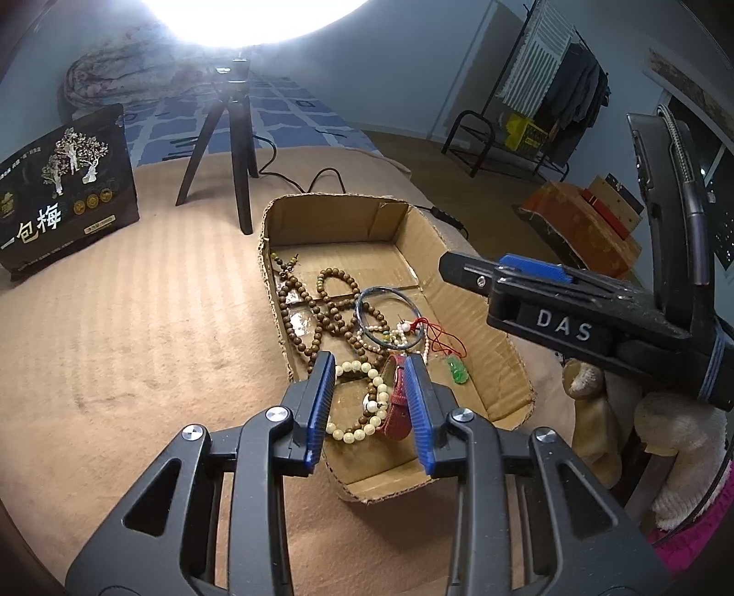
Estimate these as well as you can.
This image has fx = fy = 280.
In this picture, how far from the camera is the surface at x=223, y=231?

approximately 11.8 inches

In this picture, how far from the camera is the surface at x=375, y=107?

approximately 62.7 inches

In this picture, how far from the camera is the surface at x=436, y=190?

approximately 53.3 inches

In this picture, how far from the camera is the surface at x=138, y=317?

approximately 7.8 inches

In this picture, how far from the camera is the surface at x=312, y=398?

approximately 3.5 inches

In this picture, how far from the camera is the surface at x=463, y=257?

approximately 6.0 inches

